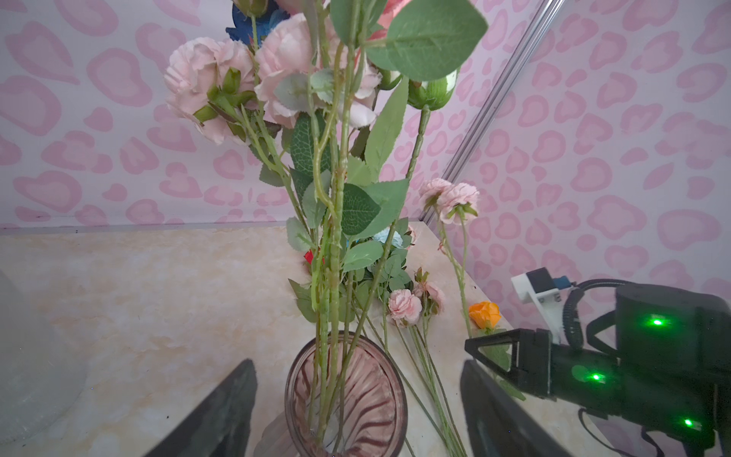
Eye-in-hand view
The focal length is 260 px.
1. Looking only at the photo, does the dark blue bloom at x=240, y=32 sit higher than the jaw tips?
Yes.
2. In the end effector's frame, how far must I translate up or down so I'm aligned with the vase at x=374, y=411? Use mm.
Down 138 millimetres.
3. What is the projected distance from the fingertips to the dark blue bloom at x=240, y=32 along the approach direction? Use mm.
195 millimetres.
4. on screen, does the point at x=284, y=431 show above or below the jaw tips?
Below.
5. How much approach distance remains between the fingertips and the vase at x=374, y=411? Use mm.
66 millimetres.
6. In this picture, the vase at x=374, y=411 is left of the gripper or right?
Right.
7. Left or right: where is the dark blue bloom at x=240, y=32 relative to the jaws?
Left.
